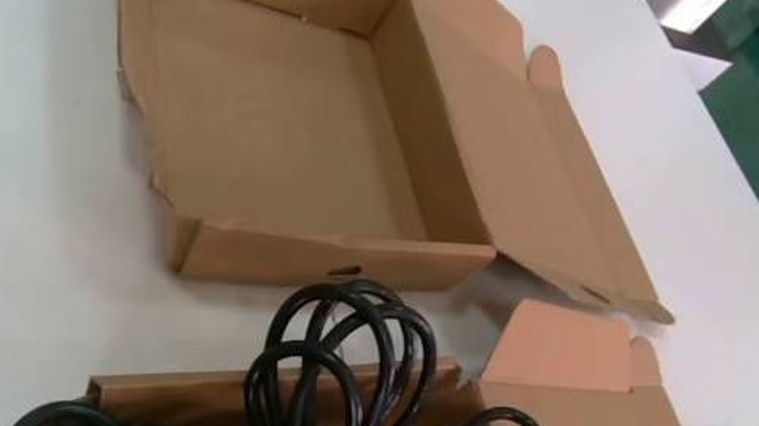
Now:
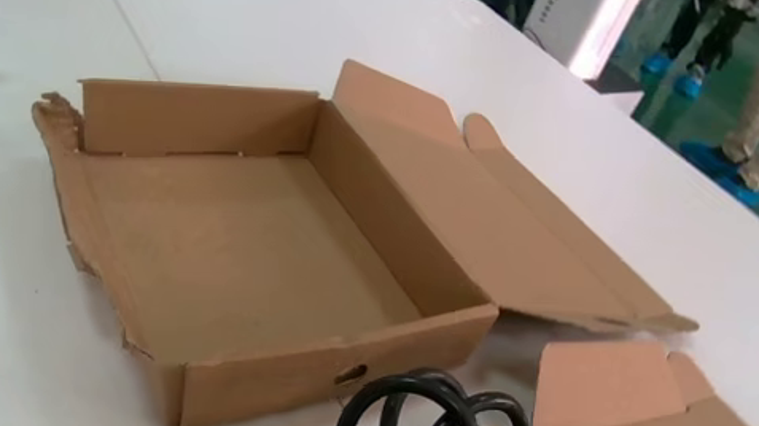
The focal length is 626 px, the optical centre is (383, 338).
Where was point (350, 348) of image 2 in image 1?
[348, 249]
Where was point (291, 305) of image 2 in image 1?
[310, 189]
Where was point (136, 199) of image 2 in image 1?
[191, 37]
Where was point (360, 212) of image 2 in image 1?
[401, 115]
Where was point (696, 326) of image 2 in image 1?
[671, 321]
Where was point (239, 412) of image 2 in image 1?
[236, 275]
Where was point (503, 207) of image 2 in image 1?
[539, 152]
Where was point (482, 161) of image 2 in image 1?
[537, 97]
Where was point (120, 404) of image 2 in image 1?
[132, 236]
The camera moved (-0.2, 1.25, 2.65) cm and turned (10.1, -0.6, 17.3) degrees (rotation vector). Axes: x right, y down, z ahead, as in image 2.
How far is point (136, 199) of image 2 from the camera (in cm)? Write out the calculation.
Same point in image 1: (191, 37)
Lens distortion: small
Without the rotation = (191, 37) rotated by (-10.1, 0.6, -17.3) degrees = (149, 226)
Parallax in y = 226 - 199 = 27 px
Pixels from centre = 226 - 338 = -112 px
Depth = (focal length × move down - pixels from centre × move ahead) / parallax = (626 × 1.25 - (-112) × 2.65) / 27 = (782.5 - (-296.8)) / 27 = 1079.3 / 27 = 40.0 cm
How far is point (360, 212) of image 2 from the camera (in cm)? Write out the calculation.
Same point in image 1: (401, 115)
Lens distortion: small
Without the rotation = (401, 115) rotated by (-10.1, 0.6, -17.3) degrees = (358, 235)
Parallax in y = 235 - 212 = 23 px
Pixels from centre = 235 - 338 = -103 px
Depth = (focal length × move down - pixels from centre × move ahead) / parallax = (626 × 1.25 - (-103) × 2.65) / 23 = (782.5 - (-272.95)) / 23 = 1055.45 / 23 = 45.9 cm
